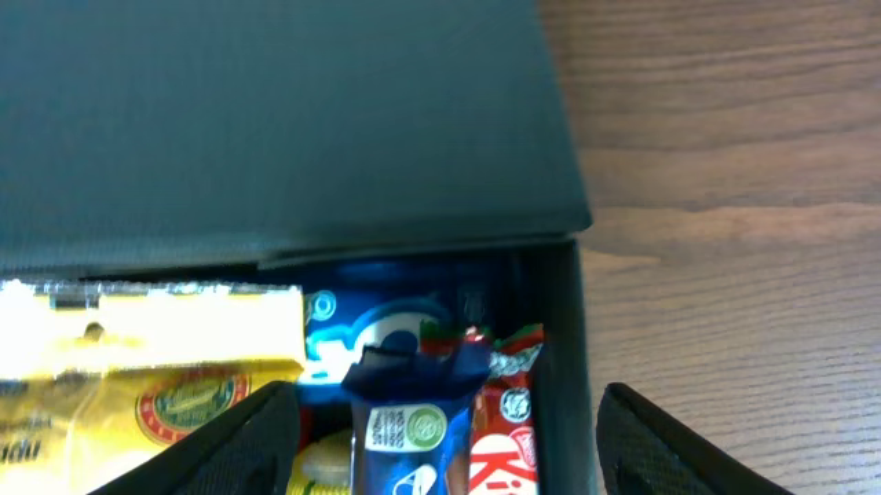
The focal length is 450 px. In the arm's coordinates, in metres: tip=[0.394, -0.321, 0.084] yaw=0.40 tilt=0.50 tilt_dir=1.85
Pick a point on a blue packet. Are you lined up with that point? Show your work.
Blue packet: pixel (410, 389)
Where the gripper would land: (431, 369)
Gap right in the picture: about -0.005 m
Gap up in the picture: about -0.005 m
Picture right, in the arm's axes = (cos(yaw), sin(yaw)) = (cos(0.40), sin(0.40)) = (0.921, 0.389)
Picture up, in the arm's axes = (-sin(yaw), cos(yaw)) = (-0.389, 0.921)
Move = gap right * picture right + gap up * picture up = -0.005 * (0.921, 0.389) + (-0.005) * (-0.389, 0.921) = (-0.003, -0.007) m
Target = tip + move = (0.394, -0.321) + (-0.003, -0.007) = (0.391, -0.328) m
Distance to move = sqrt((-0.003)^2 + (-0.007)^2) = 0.008 m
Lined up (within 0.02 m)? 0.008 < 0.02, so yes
